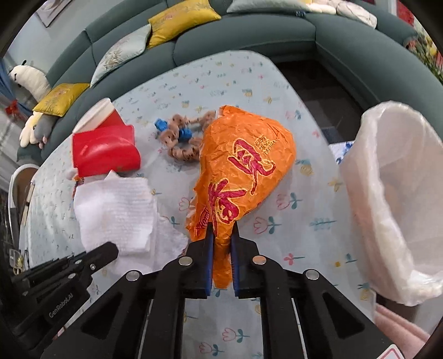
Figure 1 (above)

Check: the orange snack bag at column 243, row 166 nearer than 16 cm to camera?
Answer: yes
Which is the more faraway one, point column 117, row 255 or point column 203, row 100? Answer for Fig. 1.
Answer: point column 203, row 100
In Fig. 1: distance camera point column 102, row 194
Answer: 13 cm
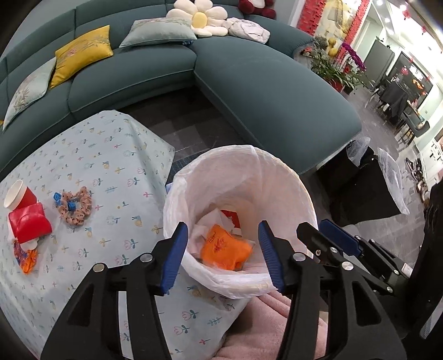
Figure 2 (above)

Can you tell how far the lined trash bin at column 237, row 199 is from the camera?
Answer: 45 cm
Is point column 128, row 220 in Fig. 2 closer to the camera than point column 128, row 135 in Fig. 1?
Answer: no
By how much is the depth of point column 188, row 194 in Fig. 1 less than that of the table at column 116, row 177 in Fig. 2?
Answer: 9 cm
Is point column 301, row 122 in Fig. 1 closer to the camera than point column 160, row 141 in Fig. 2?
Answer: yes
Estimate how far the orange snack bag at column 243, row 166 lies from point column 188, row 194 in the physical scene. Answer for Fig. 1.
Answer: 8 cm
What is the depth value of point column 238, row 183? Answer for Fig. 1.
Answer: 11 cm
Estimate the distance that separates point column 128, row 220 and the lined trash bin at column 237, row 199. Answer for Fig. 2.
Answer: 28 cm
